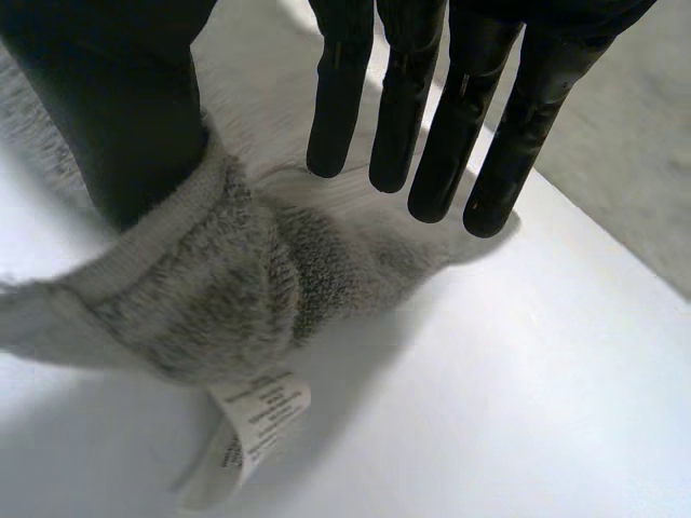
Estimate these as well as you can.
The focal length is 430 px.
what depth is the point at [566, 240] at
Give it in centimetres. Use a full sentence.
From where the picture was taken, the point at [566, 240] is about 50.1 centimeters away.
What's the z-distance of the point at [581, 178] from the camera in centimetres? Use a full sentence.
In this image, the depth of the point at [581, 178] is roughly 56.8 centimeters.
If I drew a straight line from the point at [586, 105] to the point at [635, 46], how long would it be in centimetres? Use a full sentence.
The Euclidean distance from the point at [586, 105] to the point at [635, 46] measures 7.6 centimeters.
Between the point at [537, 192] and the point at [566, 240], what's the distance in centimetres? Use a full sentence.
The estimated distance from the point at [566, 240] to the point at [537, 192] is 7.7 centimeters.
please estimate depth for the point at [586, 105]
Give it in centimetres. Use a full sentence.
The camera sees the point at [586, 105] at a depth of 53.9 centimeters.
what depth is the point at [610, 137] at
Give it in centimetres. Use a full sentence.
The distance from the camera to the point at [610, 137] is 53.6 centimeters.
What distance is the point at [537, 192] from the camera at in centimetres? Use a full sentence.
By my estimate, the point at [537, 192] is 54.4 centimeters from the camera.
